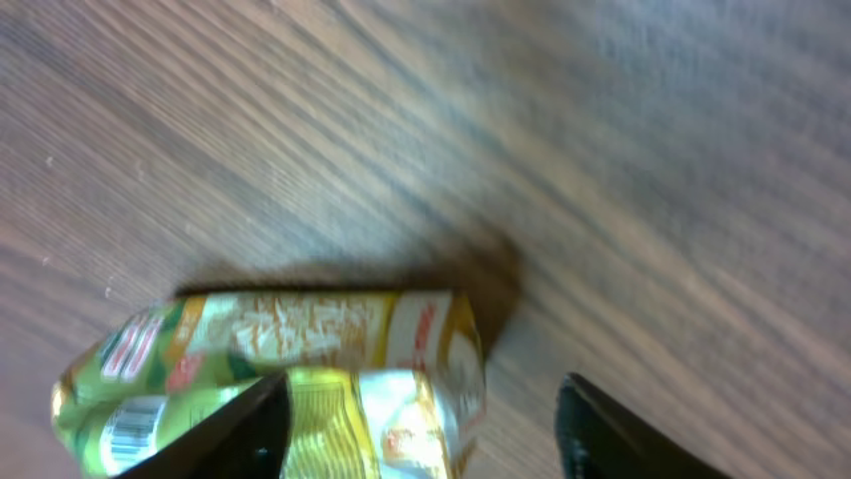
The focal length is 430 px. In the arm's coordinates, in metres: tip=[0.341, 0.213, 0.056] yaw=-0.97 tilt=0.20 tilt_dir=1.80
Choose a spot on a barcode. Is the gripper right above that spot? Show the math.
Barcode: pixel (128, 446)
Where the gripper would land: (450, 292)
Offset right in the picture ≈ -0.090 m
Offset up in the picture ≈ -0.038 m
Picture right, in the arm's axes = (cos(yaw), sin(yaw)) = (cos(-0.97), sin(-0.97)) = (0.565, -0.825)
Picture up, in the arm's axes = (-sin(yaw), cos(yaw)) = (0.825, 0.565)
Move = offset right × picture right + offset up × picture up = -0.090 × (0.565, -0.825) + (-0.038) × (0.825, 0.565) = (-0.082, 0.053) m
Target = tip + move = (0.341, 0.213) + (-0.082, 0.053) = (0.259, 0.266) m
Distance to move = √((-0.082)² + 0.053²) = 0.098 m
Lined up (within 0.02 m)? 0.098 ≥ 0.02, so no
